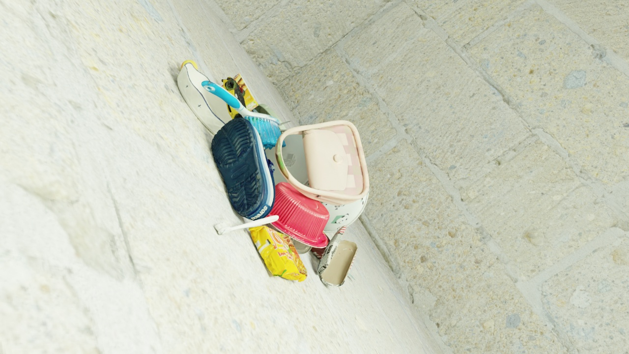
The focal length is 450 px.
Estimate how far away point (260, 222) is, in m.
0.75
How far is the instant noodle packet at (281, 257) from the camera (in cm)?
82.4
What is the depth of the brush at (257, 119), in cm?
100.1
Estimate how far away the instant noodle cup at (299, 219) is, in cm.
98.3
